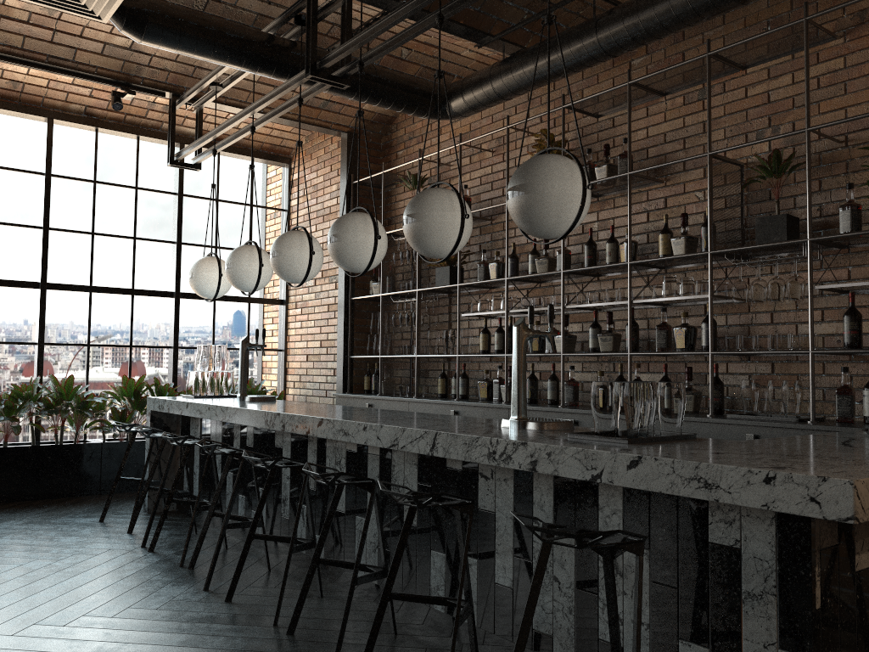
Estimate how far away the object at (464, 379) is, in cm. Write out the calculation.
Opposite edges: (464, 363), (463, 400)
Physical span ~ 30.4 cm
Span in the image = sqrt((464 - 463)**2 + (400 - 363)**2) = 37 px
Focal length ~ 750 px
Distance = focal length * physical span / span in the image = 750 * 30.4 / 37 = 616.2 cm
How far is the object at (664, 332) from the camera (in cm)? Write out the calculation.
Opposite edges: (663, 306), (663, 352)
Physical span ~ 28.4 cm
Span in the image = 352 - 306 = 46 px
Distance = focal length * physical span / span in the image = 750 * 28.4 / 46 = 463.0 cm
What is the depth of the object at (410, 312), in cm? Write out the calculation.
Opposite edges: (410, 298), (409, 325)
Physical span ~ 24.0 cm
Span in the image = sqrt((410 - 409)**2 + (325 - 298)**2) = 27 px
Distance = focal length * physical span / span in the image = 750 * 24.0 / 27 = 666.7 cm
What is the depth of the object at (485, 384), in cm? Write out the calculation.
Opposite edges: (485, 370), (485, 402)
Physical span ~ 25.4 cm
Span in the image = 402 - 370 = 32 px
Distance = focal length * physical span / span in the image = 750 * 25.4 / 32 = 595.3 cm
